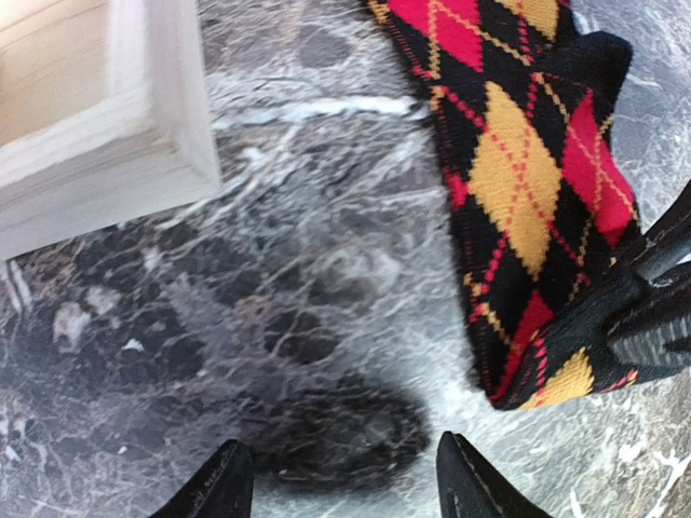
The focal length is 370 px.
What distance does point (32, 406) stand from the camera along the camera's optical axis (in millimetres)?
87

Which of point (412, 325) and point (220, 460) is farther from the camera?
point (412, 325)

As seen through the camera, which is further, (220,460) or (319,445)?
(319,445)

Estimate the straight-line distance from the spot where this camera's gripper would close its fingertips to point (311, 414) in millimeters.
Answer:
15

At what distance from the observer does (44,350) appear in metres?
0.088

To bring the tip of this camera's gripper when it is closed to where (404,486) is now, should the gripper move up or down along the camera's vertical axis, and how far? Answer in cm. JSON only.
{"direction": "down", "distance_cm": 1.8}

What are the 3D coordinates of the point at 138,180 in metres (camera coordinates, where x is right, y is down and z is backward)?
(-0.036, -0.015, -0.060)

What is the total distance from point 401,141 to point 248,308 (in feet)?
0.205

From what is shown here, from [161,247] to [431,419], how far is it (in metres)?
0.092

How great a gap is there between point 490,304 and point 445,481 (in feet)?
0.169

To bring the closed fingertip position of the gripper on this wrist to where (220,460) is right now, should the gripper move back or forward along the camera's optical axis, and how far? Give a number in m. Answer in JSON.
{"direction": "back", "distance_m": 0.018}

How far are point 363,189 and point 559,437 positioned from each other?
11.3cm

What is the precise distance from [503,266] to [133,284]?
0.105 m

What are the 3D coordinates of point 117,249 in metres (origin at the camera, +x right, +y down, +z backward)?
(-0.061, -0.003, -0.091)

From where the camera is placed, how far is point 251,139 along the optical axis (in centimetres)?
9.6

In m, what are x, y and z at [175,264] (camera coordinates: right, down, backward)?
(-0.043, 0.001, -0.094)

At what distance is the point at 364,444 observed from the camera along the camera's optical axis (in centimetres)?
10.0

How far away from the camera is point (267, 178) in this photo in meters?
0.096

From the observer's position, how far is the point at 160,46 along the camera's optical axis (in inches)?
1.87

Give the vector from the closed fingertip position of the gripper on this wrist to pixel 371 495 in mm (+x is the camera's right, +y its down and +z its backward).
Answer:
(9, 20, -8)

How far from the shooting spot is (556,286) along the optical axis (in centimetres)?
10.1

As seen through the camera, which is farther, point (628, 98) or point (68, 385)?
point (628, 98)

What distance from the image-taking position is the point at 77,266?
9.0cm

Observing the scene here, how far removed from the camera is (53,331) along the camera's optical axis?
0.290 ft

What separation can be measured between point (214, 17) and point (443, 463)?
0.138 metres
